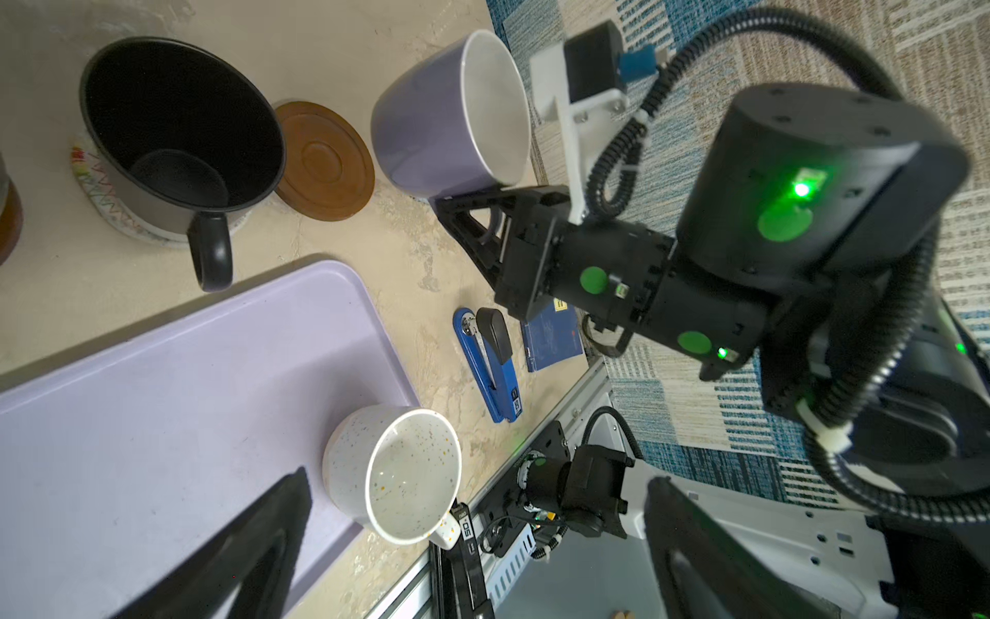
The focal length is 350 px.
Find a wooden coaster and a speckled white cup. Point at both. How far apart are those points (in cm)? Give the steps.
Wooden coaster: pixel (328, 179), depth ≈ 33.8 cm
Speckled white cup: pixel (393, 448), depth ≈ 32.3 cm
Difference in the image plane ≈ 24.9 cm
Depth difference = 33.8 − 32.3 = 1.5 cm
Straight-line distance = √(difference in the image plane² + depth difference²) = √(24.9² + 1.5²) = 24.9 cm
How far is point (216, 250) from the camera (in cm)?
19.8
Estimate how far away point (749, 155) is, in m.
0.13
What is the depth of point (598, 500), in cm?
38.4
